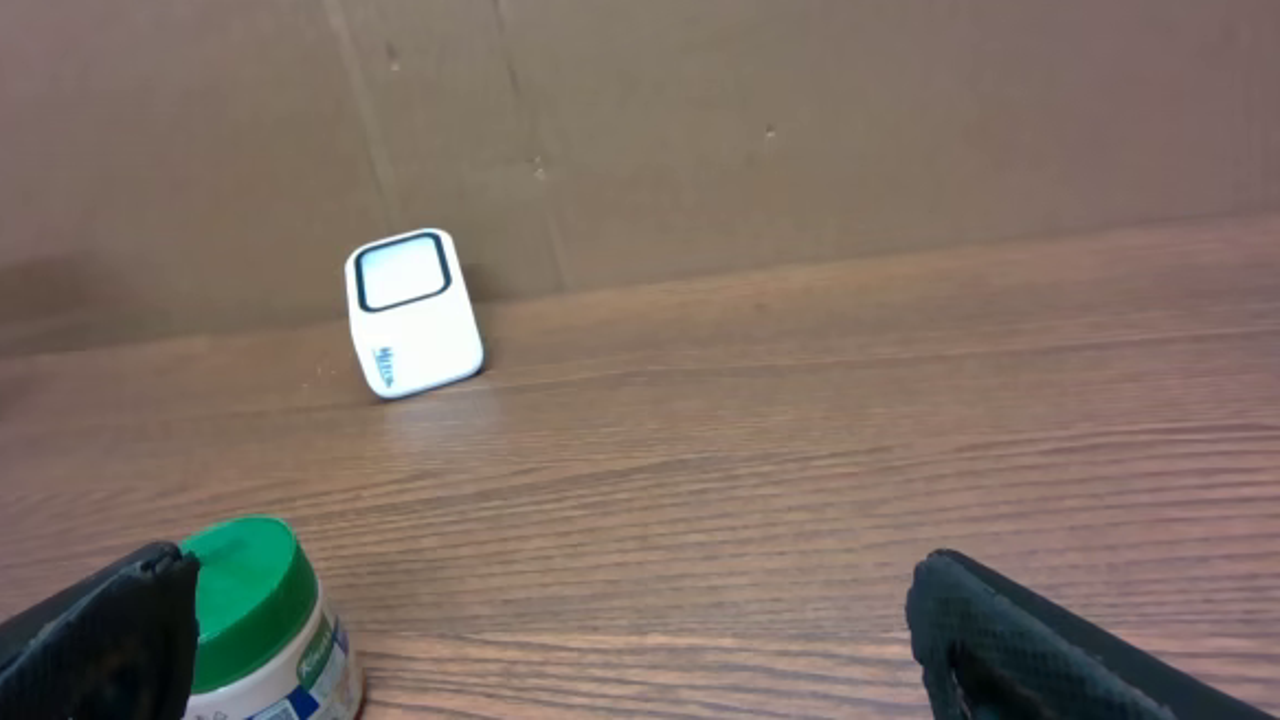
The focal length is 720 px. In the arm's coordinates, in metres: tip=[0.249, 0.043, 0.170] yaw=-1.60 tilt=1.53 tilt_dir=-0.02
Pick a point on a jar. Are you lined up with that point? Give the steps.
Jar: at (277, 672)
Spot straight below the gripper: below the image
Error right in the image ≈ -0.136 m
Error up in the image ≈ 0.101 m
Image right, in the arm's axes = (cos(yaw), sin(yaw)) = (cos(-1.60), sin(-1.60)) = (-0.029, -1.000)
Image up, in the arm's axes = (-sin(yaw), cos(yaw)) = (1.000, -0.029)
Move = error right * image right + error up * image up = -0.136 * (-0.029, -1.000) + 0.101 * (1.000, -0.029) = (0.105, 0.133) m
New position = tip + move = (0.249, 0.043) + (0.105, 0.133) = (0.354, 0.176) m
Length of the move = sqrt(0.105^2 + 0.133^2) = 0.169 m
Lined up (within 0.02 m)? 0.169 >= 0.02, so no
